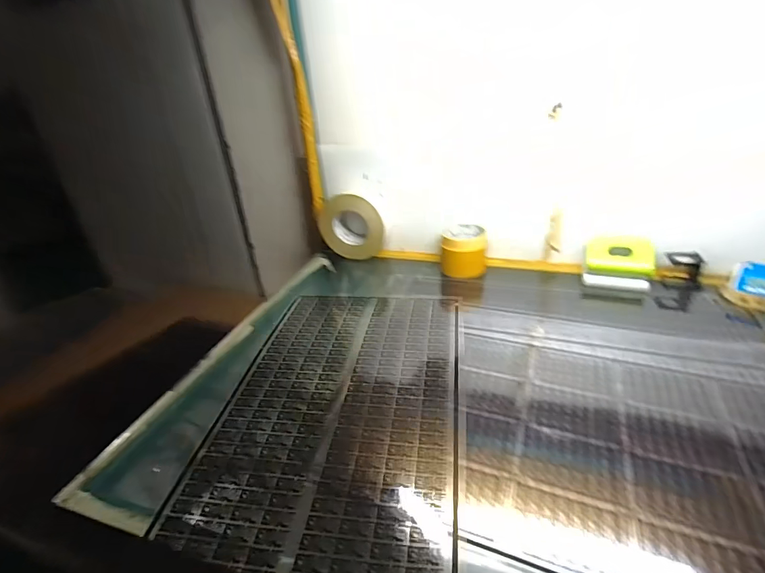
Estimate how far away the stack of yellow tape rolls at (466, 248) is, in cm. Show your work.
Edges: (463, 224), (463, 279)
Real size ≈ 10.9 cm
Apparent size = 279 - 224 = 55 px
Focal length ≈ 400 px
Distance = focal length * real size / apparent size = 400 * 10.9 / 55 = 79.3 cm
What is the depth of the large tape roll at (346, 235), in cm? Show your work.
Edges: (318, 226), (384, 226)
Real size ≈ 13.8 cm
Apparent size = 384 - 318 = 66 px
Distance = focal length * real size / apparent size = 400 * 13.8 / 66 = 83.6 cm
